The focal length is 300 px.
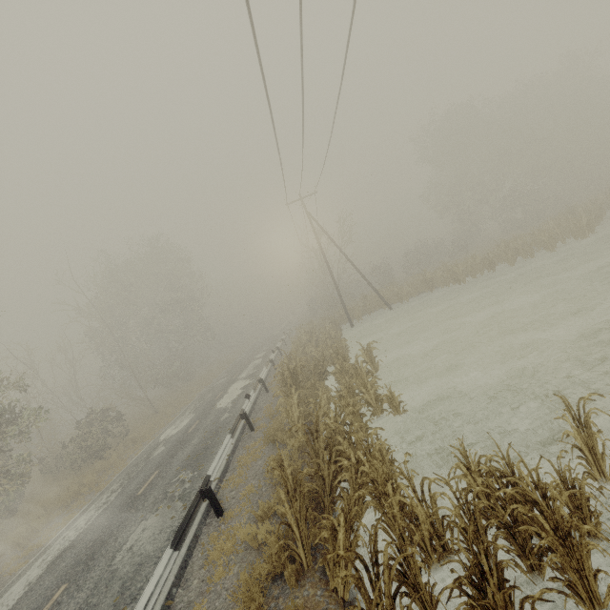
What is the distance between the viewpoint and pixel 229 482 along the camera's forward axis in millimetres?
9773

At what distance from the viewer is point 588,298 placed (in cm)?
1213

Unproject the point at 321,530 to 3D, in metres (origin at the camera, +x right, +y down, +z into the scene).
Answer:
(0.33, 4.45, 6.02)

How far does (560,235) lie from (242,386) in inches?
971

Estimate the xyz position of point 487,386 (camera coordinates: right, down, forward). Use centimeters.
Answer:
(575, 257, 960)

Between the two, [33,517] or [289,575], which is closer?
[289,575]

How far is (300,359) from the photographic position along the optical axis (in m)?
15.8

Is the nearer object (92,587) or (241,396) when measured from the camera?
(92,587)

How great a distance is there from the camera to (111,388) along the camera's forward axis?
2695cm

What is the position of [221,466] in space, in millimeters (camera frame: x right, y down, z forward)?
(-2989, 5789, 10930)

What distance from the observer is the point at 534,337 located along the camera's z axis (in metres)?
11.2

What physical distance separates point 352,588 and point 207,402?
1870 cm

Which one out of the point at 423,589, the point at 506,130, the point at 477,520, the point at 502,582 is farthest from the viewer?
the point at 506,130

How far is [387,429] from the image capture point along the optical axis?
9812 millimetres

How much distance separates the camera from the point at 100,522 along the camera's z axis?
10.7 m

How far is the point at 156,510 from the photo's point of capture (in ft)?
32.0

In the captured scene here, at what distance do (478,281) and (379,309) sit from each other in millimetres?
9422

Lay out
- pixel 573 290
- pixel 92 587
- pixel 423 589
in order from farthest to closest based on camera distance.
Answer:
pixel 573 290 → pixel 92 587 → pixel 423 589

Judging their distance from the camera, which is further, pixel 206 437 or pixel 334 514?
pixel 206 437

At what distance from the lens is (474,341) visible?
13328 mm

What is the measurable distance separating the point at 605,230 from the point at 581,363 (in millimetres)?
17963
